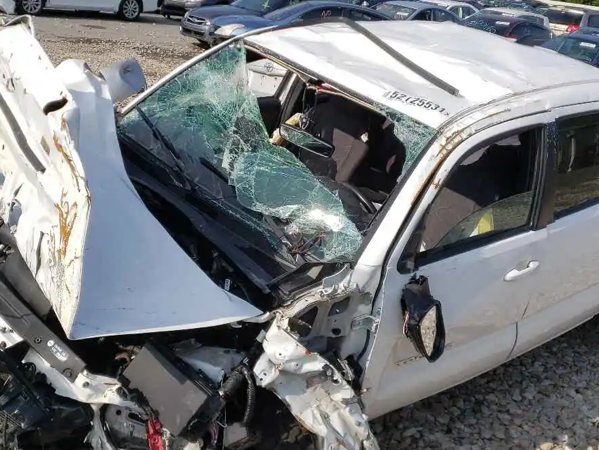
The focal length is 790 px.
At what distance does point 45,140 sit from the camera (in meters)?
2.97

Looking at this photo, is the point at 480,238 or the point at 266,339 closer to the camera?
the point at 266,339

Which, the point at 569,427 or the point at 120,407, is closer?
the point at 120,407

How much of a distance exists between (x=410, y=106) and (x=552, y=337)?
164 centimetres

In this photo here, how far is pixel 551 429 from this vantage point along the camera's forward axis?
4388mm

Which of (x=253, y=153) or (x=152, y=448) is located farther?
(x=253, y=153)

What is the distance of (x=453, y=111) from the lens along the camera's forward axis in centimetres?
345

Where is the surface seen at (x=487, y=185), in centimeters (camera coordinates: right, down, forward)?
(89, -19, 374)

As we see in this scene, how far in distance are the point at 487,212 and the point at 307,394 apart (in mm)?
1302

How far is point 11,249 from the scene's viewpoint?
10.6 feet

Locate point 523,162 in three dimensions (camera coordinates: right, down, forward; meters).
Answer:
(1.07, -0.30, 3.76)

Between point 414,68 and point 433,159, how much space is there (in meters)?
0.77

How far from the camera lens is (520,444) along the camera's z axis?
166 inches

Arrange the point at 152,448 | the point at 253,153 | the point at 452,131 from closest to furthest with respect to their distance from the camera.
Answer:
the point at 152,448
the point at 452,131
the point at 253,153

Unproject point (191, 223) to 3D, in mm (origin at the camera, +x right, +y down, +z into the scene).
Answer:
(-452, -5, 3309)

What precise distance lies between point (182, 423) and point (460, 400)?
226 centimetres

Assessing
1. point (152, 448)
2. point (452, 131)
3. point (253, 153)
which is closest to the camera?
point (152, 448)

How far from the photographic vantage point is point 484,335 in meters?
3.72

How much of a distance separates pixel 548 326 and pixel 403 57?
1.59 metres

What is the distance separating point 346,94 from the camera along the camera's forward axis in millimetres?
3701

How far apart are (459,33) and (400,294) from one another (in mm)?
2170

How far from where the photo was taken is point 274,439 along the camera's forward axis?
306 cm

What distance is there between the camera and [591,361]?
5.19 meters
